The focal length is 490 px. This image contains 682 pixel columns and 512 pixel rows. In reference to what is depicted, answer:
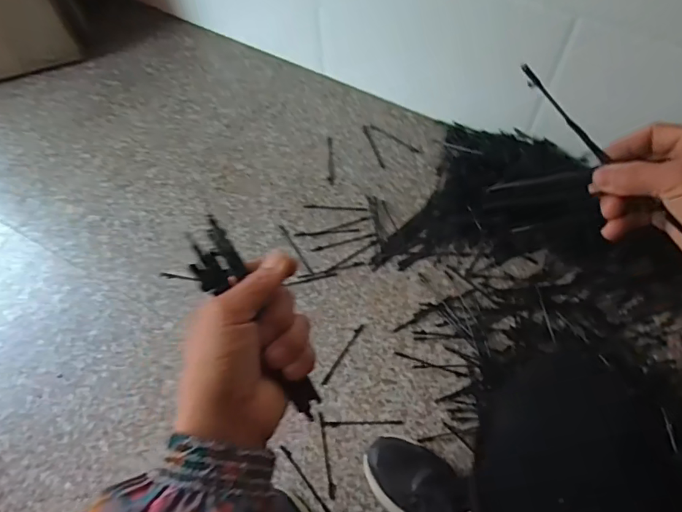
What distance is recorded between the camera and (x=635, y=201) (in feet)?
1.16

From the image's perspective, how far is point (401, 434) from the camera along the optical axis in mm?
715

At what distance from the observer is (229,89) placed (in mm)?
1021

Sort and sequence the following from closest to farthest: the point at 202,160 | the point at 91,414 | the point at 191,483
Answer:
the point at 191,483 → the point at 91,414 → the point at 202,160

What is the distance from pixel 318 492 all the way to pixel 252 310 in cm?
49.9

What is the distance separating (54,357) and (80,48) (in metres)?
0.69

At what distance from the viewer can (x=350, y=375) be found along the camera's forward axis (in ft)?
2.50

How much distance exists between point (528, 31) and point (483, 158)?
0.22 metres

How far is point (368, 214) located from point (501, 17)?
0.41 meters

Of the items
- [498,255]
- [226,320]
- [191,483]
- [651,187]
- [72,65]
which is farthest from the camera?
[72,65]

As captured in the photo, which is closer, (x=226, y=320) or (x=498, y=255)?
(x=226, y=320)

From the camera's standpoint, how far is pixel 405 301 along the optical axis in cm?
81.2

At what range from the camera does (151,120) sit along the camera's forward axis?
1.01 metres

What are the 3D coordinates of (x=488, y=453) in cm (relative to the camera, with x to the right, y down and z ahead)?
(21.5, 28.7, 70.7)

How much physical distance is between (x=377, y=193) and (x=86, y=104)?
2.117 feet

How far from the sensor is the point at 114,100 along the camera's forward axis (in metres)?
1.04

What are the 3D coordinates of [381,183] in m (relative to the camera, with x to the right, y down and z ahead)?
(0.078, -0.137, 0.925)

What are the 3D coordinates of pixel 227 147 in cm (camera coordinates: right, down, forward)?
(-22.5, -21.6, 98.5)

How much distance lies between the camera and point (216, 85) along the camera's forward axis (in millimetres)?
1031

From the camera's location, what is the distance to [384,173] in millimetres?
934

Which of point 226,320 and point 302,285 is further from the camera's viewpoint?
point 302,285

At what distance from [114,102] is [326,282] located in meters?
0.61

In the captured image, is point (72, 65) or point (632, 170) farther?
point (72, 65)
